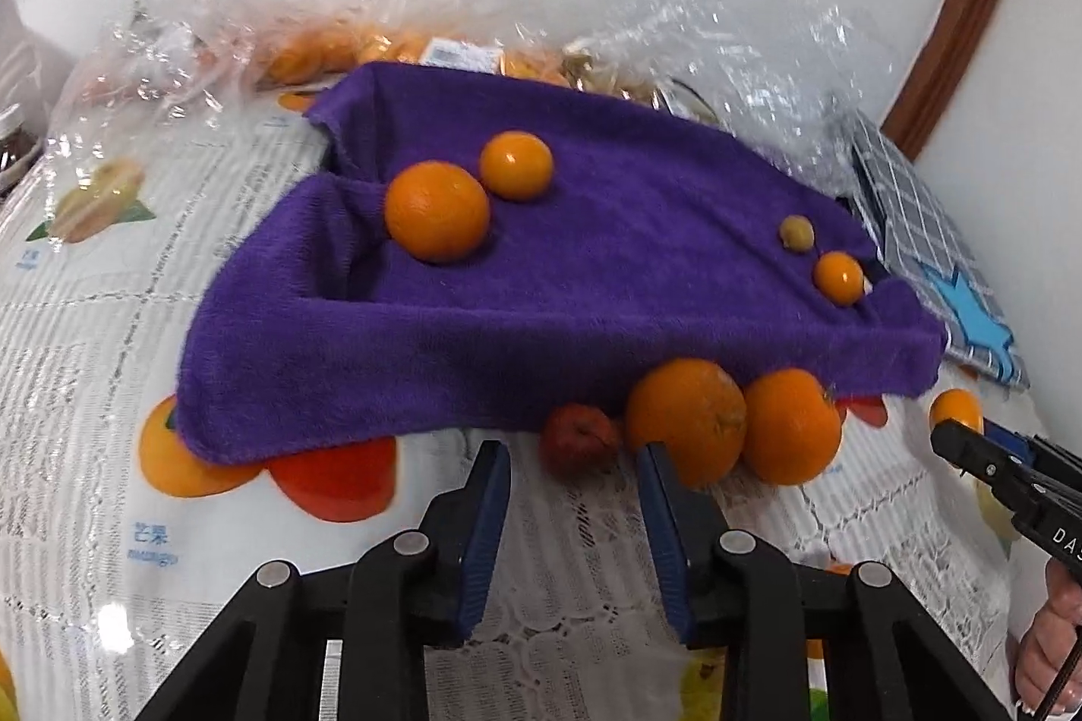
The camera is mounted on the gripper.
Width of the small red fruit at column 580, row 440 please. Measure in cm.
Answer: 2.3 centimetres.
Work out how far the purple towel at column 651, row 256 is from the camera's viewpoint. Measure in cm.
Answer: 22.6 centimetres.
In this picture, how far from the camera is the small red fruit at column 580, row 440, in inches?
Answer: 5.1 inches.
